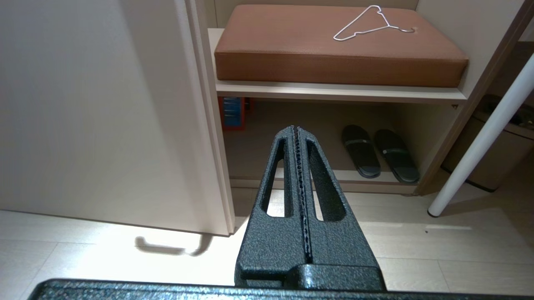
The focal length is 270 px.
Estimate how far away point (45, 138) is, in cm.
68.0
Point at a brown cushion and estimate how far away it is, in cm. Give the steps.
Position in the image: (277, 46)
Edge pixels: (219, 41), (458, 48)
Span in the image = sqrt((458 - 219)^2 + (48 - 41)^2) = 239 px
Real span: about 67.6 cm
Distance from the camera = focal length * real span / span in the image = 270 * 67.6 / 239 = 76.4 cm
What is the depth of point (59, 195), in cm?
85.8
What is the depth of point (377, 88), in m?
0.76
